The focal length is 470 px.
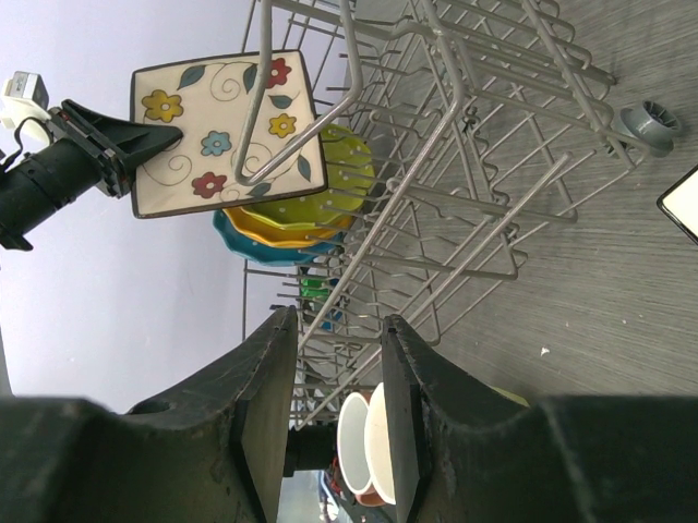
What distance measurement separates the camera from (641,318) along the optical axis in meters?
0.284

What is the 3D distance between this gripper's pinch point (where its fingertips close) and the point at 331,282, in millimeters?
552

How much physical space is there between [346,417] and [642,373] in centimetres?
24.6

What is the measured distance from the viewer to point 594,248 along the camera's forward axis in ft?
1.059

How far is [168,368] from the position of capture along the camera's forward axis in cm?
88.0

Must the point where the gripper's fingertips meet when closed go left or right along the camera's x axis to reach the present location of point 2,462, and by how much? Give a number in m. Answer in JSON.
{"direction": "left", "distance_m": 0.019}

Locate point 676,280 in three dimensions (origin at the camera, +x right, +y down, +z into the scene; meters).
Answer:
(0.188, 0.011, 0.268)

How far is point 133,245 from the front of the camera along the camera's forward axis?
835 mm

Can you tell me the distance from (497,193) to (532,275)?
73mm

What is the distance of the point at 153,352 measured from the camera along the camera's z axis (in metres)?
0.867

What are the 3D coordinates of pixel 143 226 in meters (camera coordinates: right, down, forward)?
(-0.367, -0.063, 0.838)

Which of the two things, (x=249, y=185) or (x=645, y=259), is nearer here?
(x=645, y=259)

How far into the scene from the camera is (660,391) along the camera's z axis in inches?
10.57

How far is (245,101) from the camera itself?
55.2 cm

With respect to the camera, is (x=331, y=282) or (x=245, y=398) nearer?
(x=245, y=398)

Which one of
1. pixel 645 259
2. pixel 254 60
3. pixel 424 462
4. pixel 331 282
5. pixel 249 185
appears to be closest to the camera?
pixel 424 462

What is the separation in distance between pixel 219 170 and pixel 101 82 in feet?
1.439

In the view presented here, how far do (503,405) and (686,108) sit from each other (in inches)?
11.38

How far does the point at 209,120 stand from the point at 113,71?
0.383 metres

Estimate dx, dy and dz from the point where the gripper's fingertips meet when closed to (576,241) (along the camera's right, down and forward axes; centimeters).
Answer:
(16.7, -3.2, 18.9)

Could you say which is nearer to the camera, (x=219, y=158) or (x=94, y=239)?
(x=219, y=158)

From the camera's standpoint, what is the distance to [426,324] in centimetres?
50.7

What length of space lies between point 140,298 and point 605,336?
0.770 m

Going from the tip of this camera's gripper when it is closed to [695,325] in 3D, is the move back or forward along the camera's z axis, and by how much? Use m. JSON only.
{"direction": "forward", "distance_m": 0.106}

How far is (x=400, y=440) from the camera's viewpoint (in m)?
0.093

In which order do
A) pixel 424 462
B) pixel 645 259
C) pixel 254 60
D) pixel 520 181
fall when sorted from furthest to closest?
1. pixel 254 60
2. pixel 520 181
3. pixel 645 259
4. pixel 424 462

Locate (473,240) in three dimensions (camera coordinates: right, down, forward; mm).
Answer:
(118, -20, 447)
